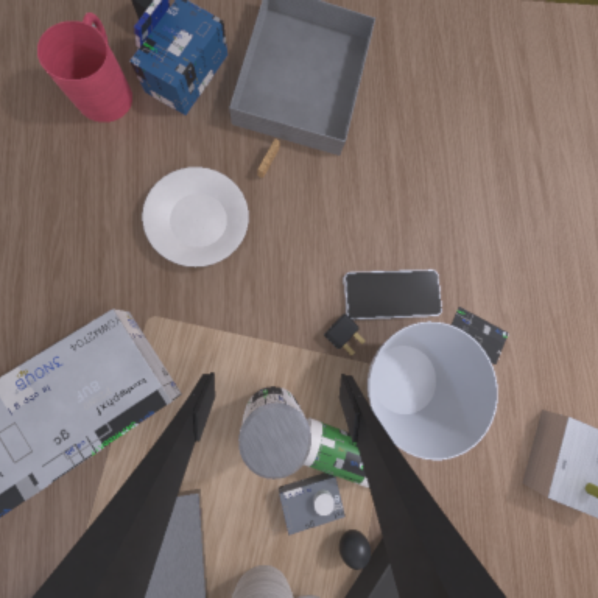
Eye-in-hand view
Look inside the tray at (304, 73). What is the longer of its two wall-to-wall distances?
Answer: ~0.209 metres
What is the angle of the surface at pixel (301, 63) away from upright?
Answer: ~90°
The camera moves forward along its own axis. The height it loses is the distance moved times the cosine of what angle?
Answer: ~10°
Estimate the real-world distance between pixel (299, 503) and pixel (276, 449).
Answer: ~0.138 metres
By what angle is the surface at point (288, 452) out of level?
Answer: ~0°
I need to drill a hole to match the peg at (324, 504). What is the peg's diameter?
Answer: ~0.025 metres
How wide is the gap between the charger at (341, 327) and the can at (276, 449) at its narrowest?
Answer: ~0.088 metres
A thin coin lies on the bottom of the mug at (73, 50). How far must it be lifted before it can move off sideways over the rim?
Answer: ~0.070 metres
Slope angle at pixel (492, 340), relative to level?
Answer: ~0°
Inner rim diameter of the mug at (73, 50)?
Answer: ~0.078 metres
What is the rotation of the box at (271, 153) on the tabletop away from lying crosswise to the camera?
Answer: ~64°
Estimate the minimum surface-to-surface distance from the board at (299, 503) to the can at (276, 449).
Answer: ~0.055 metres
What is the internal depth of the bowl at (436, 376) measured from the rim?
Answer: ~0.077 metres
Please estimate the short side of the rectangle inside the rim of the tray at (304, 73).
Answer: ~0.166 metres
